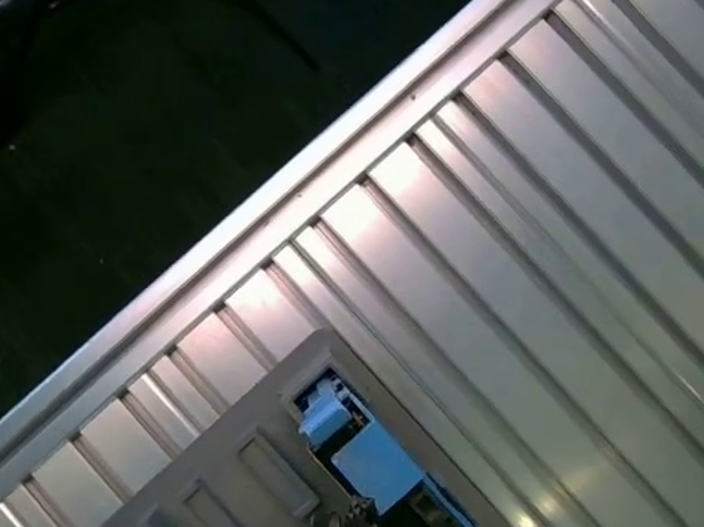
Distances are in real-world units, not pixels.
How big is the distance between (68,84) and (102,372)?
3.348 ft

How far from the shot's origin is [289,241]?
36.8 centimetres

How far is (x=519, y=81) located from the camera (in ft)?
1.281

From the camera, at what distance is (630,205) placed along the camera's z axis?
1.259 feet

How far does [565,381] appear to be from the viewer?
0.369 meters

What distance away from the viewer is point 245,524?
13.19 inches

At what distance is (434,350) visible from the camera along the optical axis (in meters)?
0.366

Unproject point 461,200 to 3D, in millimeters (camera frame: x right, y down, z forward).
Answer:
(67, -39, 379)

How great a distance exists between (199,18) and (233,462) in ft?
3.601

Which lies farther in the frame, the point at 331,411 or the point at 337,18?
the point at 337,18

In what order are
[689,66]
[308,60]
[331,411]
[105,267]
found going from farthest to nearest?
[308,60] → [105,267] → [689,66] → [331,411]

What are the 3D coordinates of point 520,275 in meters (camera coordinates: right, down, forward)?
(0.103, 0.008, 0.374)

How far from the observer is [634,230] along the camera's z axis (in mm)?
382

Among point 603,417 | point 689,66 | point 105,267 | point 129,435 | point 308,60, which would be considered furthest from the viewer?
point 308,60

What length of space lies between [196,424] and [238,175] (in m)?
0.885

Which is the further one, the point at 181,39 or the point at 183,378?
the point at 181,39

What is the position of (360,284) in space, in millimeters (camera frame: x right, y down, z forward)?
(5, 13, 368)

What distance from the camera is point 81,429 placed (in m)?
0.345

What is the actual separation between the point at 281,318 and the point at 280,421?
6.2 centimetres

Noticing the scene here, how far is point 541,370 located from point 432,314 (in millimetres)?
75

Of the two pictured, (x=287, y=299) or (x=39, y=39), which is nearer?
(x=287, y=299)

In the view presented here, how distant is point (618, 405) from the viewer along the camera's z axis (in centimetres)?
37.0

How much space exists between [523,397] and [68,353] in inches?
39.67
